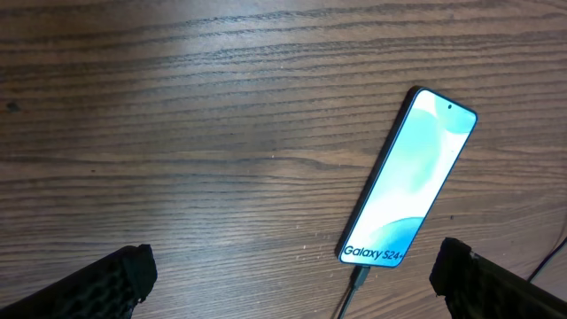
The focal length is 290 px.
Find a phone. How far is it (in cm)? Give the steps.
Pixel: (436, 122)
Endpoints: (368, 265), (446, 97)
Span in pixels = √((446 - 368)² + (265 - 97)²) = 185 px
Real span ≈ 15.7 cm
Depth = focal length × real span / span in pixels = 290 × 15.7 / 185 = 24.6 cm
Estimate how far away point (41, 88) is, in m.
0.141
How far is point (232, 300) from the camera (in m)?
0.233
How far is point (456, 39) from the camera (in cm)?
21.6
